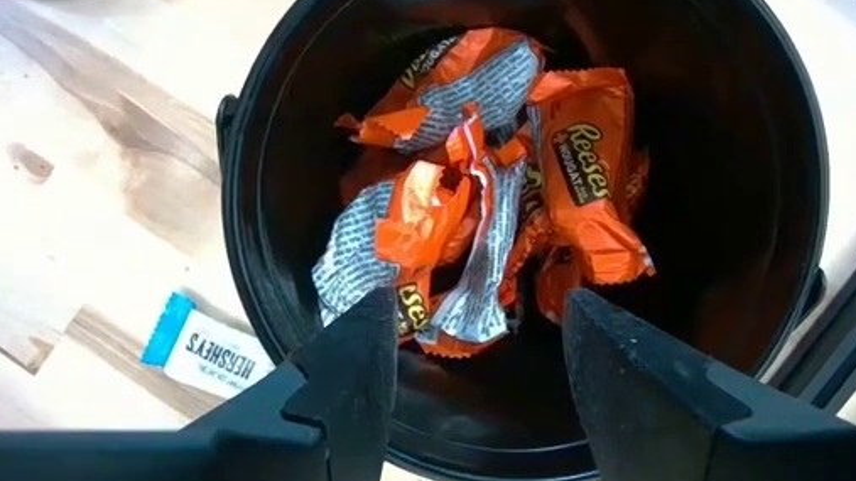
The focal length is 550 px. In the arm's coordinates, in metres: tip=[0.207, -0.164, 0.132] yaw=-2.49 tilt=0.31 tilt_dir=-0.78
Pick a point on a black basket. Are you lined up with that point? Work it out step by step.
Black basket: pixel (784, 179)
Going straight down, the gripper lands at: (483, 269)
Offset right in the image ~ 0.077 m
Offset up in the image ~ 0.030 m
Image right, in the arm's axes = (cos(yaw), sin(yaw)) = (cos(-2.49), sin(-2.49)) = (-0.795, -0.606)
Image up, in the arm's axes = (-sin(yaw), cos(yaw)) = (0.606, -0.795)
Move = offset right * image right + offset up * image up = 0.077 * (-0.795, -0.606) + 0.030 * (0.606, -0.795) = (-0.043, -0.071) m
Goal = tip + move = (0.207, -0.164) + (-0.043, -0.071) = (0.164, -0.235) m
Distance to move = sqrt((-0.043)**2 + (-0.071)**2) = 0.083 m
Lined up (within 0.02 m)? 0.083 >= 0.02, so no
